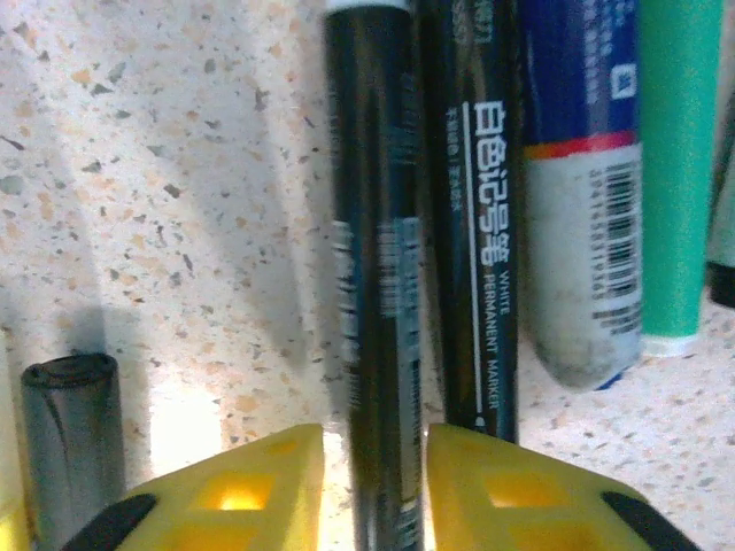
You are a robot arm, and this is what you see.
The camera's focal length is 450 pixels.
[INFO] the black pen at column 368, row 286 distance to camera: 3.0 in.
[INFO] the point at column 534, row 436 distance to camera: 4.2 in.
[INFO] the point at column 485, row 342 distance to camera: 3.2 in.
[INFO] the point at column 252, row 290 distance to camera: 3.5 in.
